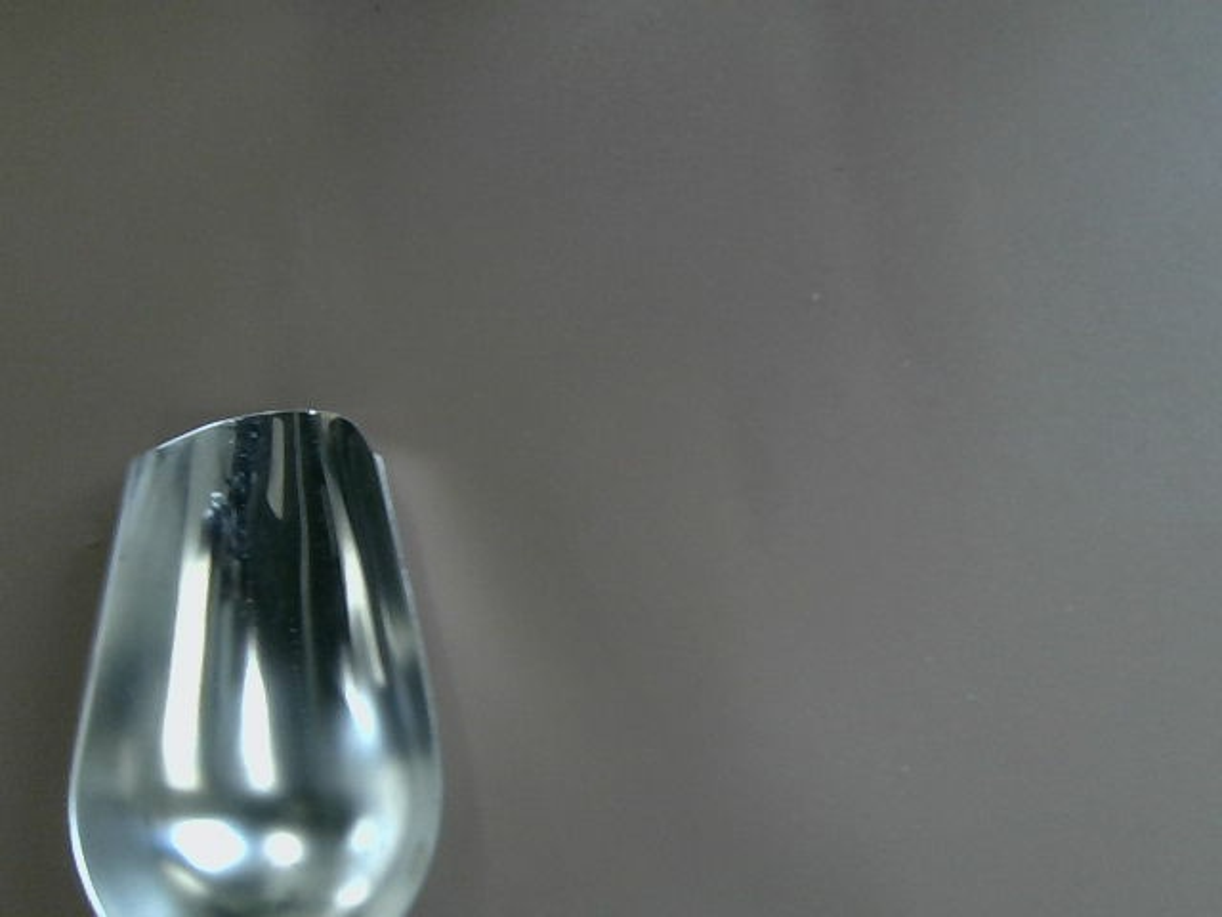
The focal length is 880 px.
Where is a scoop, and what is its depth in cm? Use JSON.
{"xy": [256, 765], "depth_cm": 26.0}
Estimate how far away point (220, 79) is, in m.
0.26
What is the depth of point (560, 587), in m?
0.26
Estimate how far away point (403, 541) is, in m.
0.27
